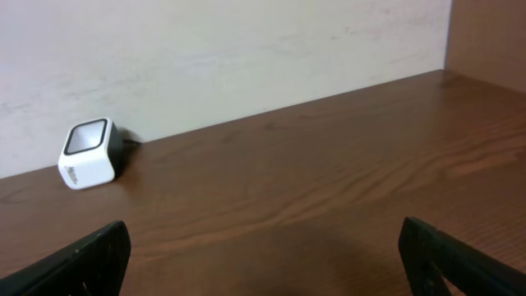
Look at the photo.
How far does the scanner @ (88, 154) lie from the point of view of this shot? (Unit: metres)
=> 0.458 m
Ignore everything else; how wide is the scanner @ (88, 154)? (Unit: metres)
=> 0.119 m
